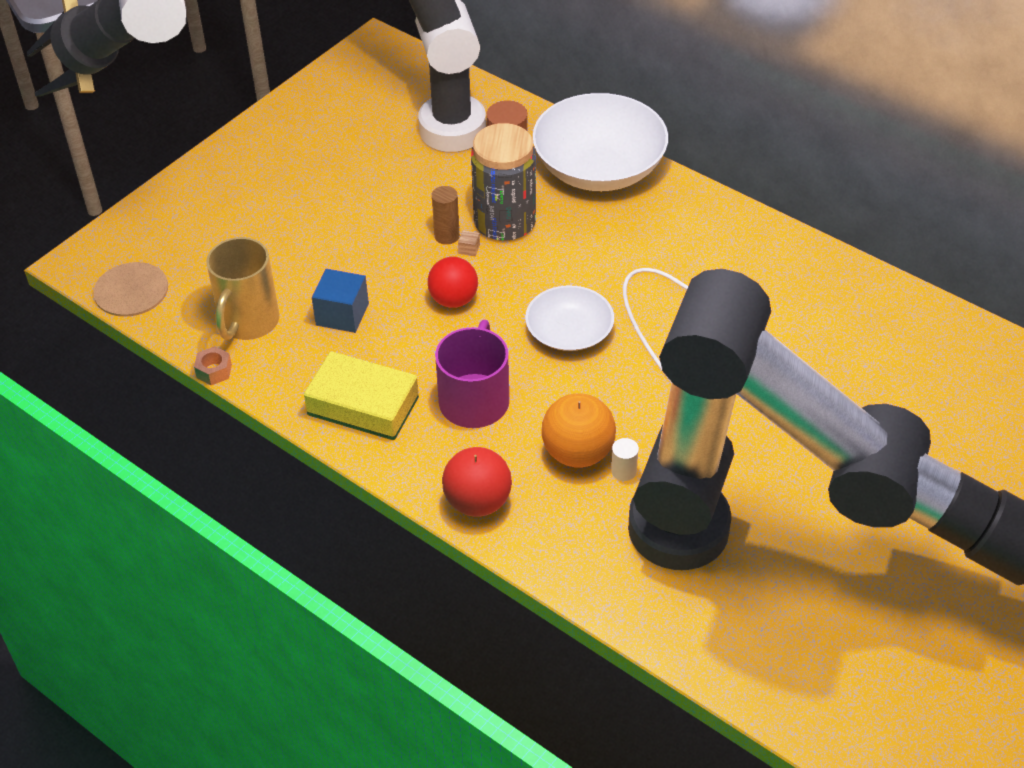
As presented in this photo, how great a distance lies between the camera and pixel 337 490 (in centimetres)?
264.2

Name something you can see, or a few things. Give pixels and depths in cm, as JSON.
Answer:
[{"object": "cylinder", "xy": [624, 459], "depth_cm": 173.1}]

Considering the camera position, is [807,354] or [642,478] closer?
[642,478]

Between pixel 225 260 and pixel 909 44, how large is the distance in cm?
87.7

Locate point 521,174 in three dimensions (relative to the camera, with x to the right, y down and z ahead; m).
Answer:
(0.012, -0.257, 1.936)

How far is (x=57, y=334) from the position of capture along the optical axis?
9.476 feet

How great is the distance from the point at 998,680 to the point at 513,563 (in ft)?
1.667

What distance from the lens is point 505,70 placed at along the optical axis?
246.5 cm

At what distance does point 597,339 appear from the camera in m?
1.885

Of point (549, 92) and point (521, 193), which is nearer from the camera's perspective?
point (521, 193)

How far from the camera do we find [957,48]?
6.255ft

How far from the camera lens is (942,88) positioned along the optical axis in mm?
1957

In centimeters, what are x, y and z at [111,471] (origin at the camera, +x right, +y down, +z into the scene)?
(-40.0, 8.7, 157.8)

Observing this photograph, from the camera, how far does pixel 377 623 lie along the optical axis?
8.096 feet

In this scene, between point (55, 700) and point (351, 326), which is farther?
point (55, 700)

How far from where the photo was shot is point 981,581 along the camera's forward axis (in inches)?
65.54

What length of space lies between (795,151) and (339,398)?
0.778 m

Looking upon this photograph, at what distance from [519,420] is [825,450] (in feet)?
1.401
